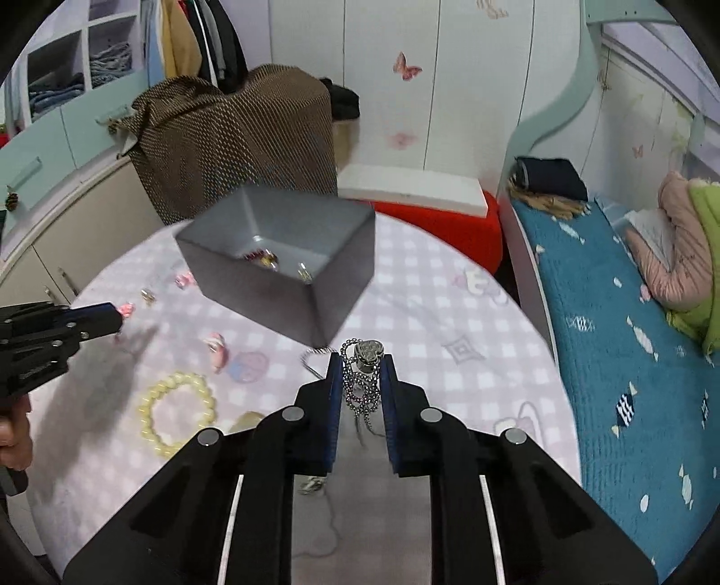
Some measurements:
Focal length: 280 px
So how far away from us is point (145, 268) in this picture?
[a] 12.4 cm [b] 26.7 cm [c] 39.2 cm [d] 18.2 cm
b
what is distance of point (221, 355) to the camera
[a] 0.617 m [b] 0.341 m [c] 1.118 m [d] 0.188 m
d
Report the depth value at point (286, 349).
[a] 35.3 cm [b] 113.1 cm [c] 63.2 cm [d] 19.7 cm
d
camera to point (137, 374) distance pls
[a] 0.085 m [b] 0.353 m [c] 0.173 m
c
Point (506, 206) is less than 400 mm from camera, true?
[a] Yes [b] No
b
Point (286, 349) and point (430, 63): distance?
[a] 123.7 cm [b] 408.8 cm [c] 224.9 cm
a
